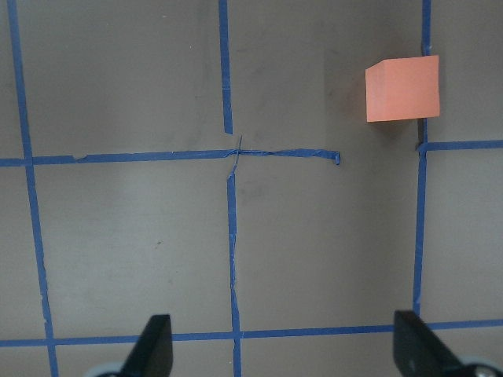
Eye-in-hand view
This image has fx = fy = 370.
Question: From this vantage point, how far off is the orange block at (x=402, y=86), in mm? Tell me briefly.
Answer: The depth is 378 mm.

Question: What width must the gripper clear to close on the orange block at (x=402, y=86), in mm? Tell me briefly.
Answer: About 76 mm.

